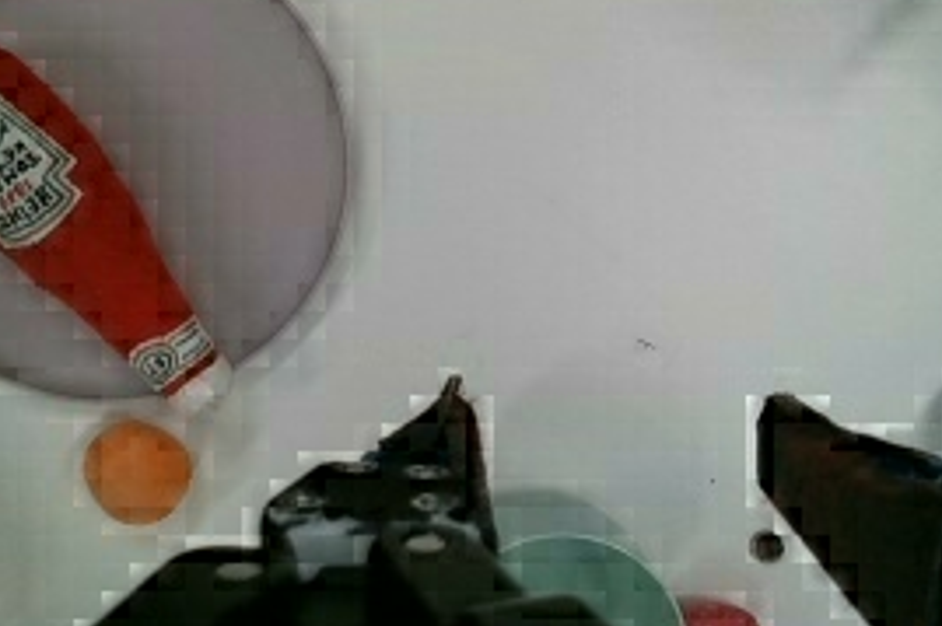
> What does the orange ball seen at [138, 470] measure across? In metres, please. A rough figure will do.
0.05 metres
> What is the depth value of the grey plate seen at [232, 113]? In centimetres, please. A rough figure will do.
54 centimetres
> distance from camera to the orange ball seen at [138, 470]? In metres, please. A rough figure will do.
0.54 metres
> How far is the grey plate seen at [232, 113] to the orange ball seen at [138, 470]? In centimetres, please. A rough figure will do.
18 centimetres
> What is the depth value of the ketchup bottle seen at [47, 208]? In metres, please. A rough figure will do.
0.50 metres
